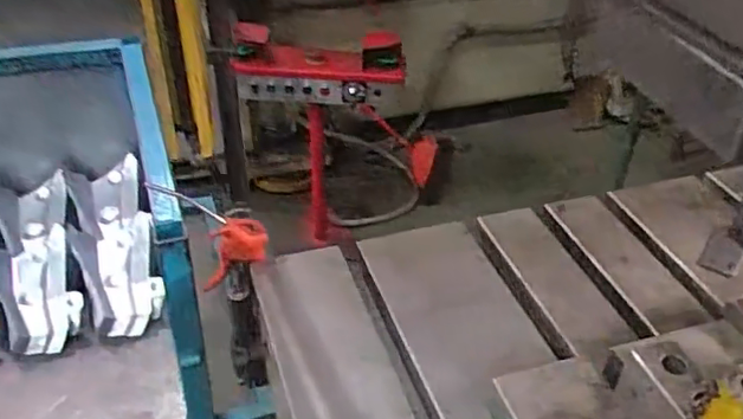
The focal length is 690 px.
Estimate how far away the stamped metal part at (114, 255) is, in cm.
125.7
